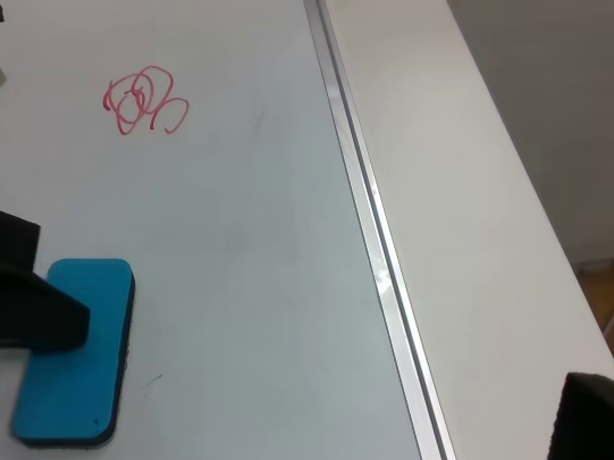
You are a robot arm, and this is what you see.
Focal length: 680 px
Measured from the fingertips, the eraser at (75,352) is 31 cm away.
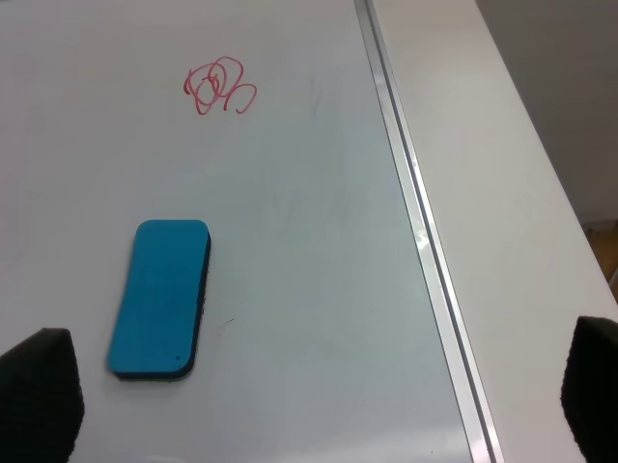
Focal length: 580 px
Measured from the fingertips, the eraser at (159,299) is 31 cm away.
